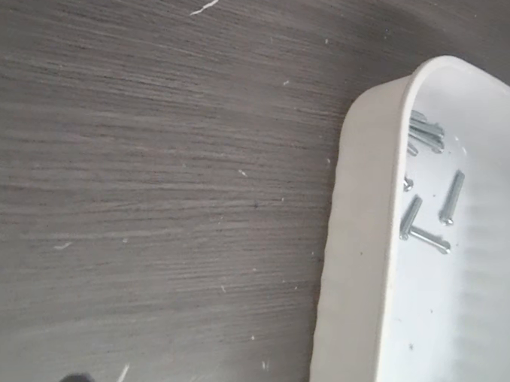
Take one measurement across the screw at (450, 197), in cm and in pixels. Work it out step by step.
True span ≈ 3.9 cm
Opposite edges: (444, 223), (458, 170)
Apparent span = √((458 - 444)² + (223 - 170)²) = 55 px
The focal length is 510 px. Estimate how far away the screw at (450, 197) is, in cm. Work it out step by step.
Depth = focal length × true span / apparent span = 510 × 3.9 / 55 = 36.2 cm
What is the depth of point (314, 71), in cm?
31.1
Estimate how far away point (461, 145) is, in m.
0.380
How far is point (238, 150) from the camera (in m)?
0.273
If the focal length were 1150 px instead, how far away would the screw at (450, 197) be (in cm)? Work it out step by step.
Depth = focal length × true span / apparent span = 1150 × 3.9 / 55 = 81.5 cm
